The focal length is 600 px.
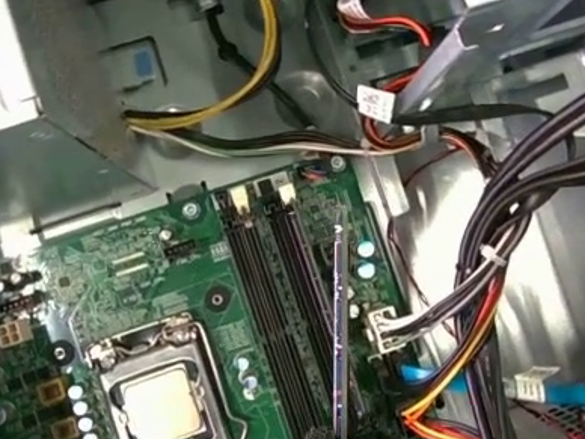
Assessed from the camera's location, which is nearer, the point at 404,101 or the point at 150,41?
the point at 404,101

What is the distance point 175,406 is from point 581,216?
22.7 centimetres

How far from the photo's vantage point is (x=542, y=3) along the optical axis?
158 mm

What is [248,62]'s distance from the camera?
29.7cm

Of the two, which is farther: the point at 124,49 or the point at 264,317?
the point at 124,49

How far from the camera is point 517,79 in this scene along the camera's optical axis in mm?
251

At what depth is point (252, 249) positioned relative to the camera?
277 millimetres

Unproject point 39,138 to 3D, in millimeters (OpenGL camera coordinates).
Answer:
(-65, 21, -156)

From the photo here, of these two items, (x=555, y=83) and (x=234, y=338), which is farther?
(x=234, y=338)

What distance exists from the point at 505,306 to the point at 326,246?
4.05 inches

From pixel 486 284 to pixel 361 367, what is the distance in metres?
0.078

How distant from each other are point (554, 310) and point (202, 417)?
0.607 ft

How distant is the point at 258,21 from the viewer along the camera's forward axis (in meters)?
0.302

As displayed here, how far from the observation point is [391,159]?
293 mm

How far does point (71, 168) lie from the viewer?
7.73 inches

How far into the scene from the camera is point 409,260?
30.0 centimetres

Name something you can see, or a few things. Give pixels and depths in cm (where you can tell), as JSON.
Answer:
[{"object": "ram", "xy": [338, 325]}, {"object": "processor socket", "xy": [162, 406], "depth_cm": 26.9}]

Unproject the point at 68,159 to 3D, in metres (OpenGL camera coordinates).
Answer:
(-0.069, 0.019, -0.185)
